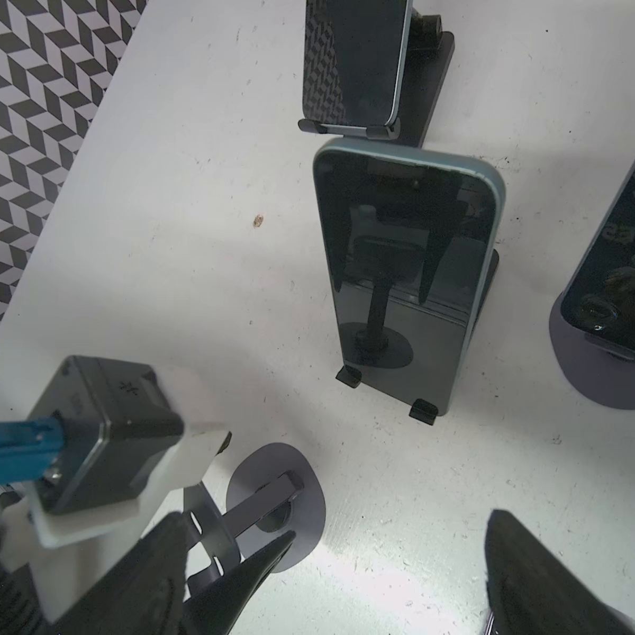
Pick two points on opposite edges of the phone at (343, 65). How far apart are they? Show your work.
Physical size ≈ 6.8 cm
Edges: (304, 64), (403, 68)
Size in pixels = √((403 − 304)² + (68 − 64)²) = 99 px
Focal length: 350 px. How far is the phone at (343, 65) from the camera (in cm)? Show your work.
Depth = focal length × physical size / size in pixels = 350 × 6.8 / 99 = 24.0 cm
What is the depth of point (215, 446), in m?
0.121
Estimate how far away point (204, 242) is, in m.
0.355
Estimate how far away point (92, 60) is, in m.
0.475
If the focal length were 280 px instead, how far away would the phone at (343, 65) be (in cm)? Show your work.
Depth = focal length × physical size / size in pixels = 280 × 6.8 / 99 = 19.2 cm
